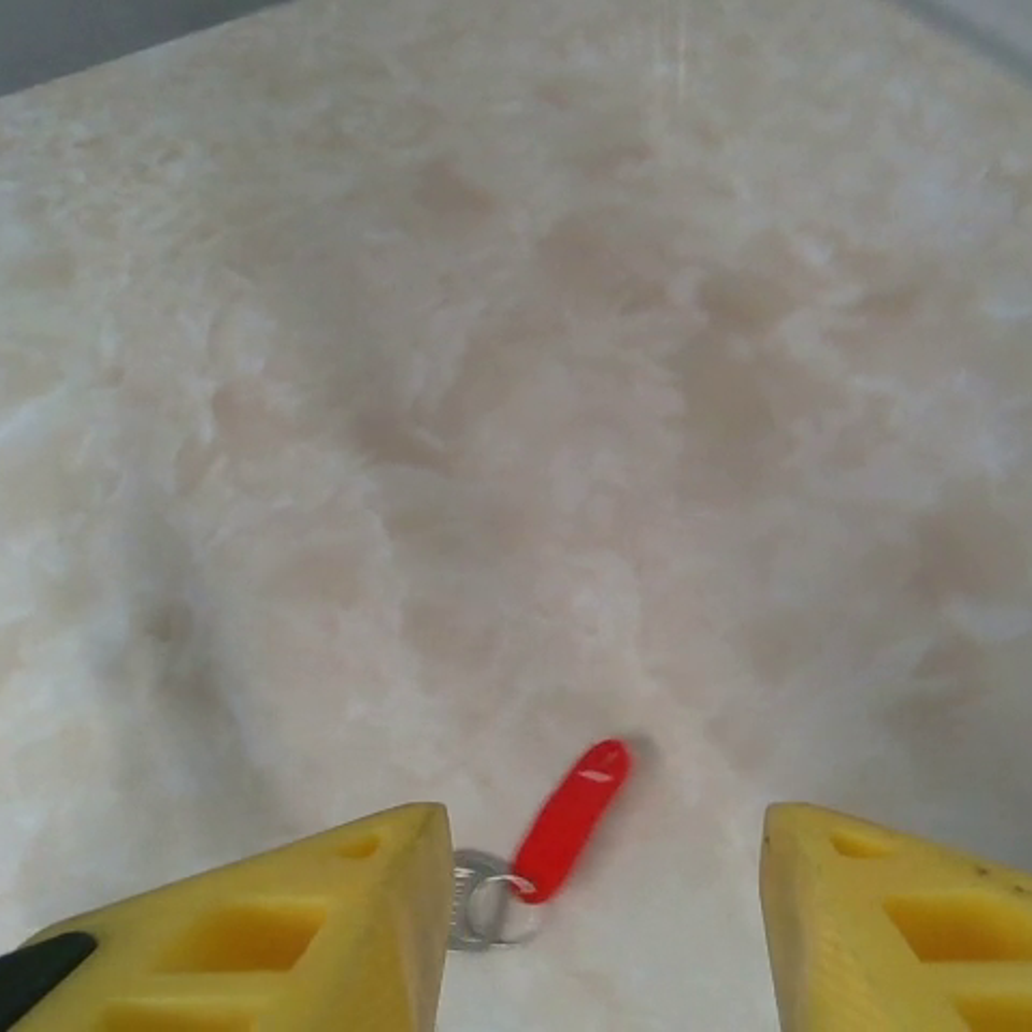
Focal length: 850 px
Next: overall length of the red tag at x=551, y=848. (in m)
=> Approximately 0.049 m.
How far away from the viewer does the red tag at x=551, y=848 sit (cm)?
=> Approximately 22.1 cm.
